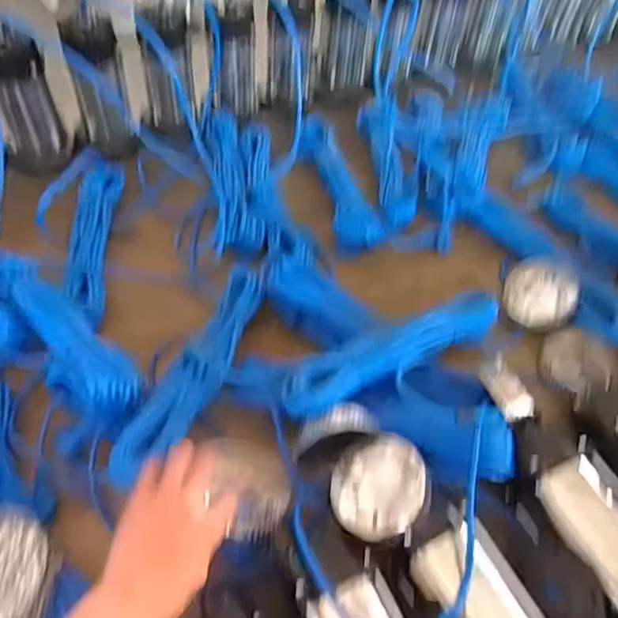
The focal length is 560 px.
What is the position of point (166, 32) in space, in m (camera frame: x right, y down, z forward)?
(-0.250, -0.486, 0.988)

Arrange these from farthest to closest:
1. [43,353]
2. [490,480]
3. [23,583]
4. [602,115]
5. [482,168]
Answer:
1. [602,115]
2. [482,168]
3. [43,353]
4. [490,480]
5. [23,583]

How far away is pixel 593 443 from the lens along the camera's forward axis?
2.242 ft

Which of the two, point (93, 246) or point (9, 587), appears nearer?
point (9, 587)

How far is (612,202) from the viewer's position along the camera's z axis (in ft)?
3.433

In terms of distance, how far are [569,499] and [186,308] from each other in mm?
590

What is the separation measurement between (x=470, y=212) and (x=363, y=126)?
323mm

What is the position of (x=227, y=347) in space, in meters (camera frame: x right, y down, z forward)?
(-0.107, 0.051, 0.745)

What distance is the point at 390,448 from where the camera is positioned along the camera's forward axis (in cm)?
62.8

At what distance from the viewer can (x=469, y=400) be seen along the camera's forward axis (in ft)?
2.174

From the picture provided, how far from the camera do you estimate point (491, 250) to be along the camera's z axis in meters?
0.967

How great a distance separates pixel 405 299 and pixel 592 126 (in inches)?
24.52

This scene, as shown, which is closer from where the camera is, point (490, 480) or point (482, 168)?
point (490, 480)

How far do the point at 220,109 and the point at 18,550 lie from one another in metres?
0.860

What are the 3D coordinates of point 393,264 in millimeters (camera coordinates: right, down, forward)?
(140, -73, 926)

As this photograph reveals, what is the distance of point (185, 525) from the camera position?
1.495ft

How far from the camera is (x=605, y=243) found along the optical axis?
3.109 ft

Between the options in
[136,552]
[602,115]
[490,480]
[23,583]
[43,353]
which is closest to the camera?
[136,552]

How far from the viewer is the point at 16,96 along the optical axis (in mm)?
966

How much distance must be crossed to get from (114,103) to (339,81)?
1.607ft

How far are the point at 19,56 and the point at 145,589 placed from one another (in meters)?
0.883

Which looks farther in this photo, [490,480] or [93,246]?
[93,246]

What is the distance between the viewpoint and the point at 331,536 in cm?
58.6
